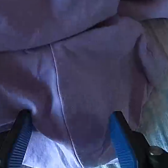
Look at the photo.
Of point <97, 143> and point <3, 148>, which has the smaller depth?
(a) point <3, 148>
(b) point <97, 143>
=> a
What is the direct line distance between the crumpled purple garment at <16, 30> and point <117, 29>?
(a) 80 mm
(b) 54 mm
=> a
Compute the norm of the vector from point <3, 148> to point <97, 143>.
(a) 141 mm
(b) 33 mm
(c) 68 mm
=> c
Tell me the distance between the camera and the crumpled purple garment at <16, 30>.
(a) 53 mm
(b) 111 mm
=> b
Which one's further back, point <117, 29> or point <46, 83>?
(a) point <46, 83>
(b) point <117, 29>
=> b
